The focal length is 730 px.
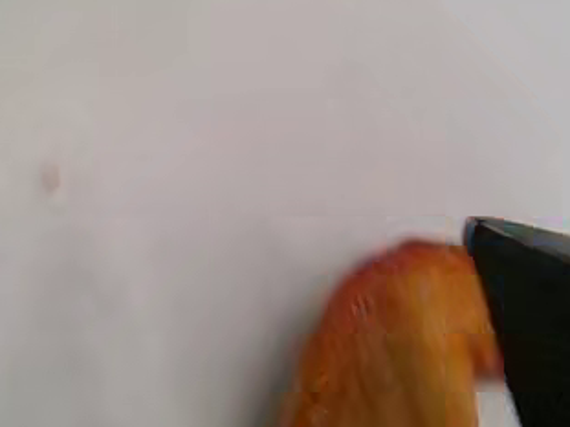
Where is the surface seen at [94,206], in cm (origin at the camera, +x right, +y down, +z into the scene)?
(-3.7, -0.1, 13.9)

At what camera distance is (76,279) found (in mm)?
132

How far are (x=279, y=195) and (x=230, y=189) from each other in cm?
1.1

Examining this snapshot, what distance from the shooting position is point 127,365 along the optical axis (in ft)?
0.42

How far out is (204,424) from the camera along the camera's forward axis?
128mm

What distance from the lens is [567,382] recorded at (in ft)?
0.27

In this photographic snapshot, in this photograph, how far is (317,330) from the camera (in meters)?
0.14

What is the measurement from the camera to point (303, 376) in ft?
0.42

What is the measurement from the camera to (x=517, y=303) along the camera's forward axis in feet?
0.31

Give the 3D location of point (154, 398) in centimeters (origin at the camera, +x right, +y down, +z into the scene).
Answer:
(-2.3, 3.3, 12.7)

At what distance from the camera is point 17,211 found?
0.13 meters

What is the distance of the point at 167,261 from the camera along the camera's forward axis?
0.456 feet

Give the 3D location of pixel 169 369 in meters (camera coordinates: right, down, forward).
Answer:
(-0.021, 0.028, 0.130)
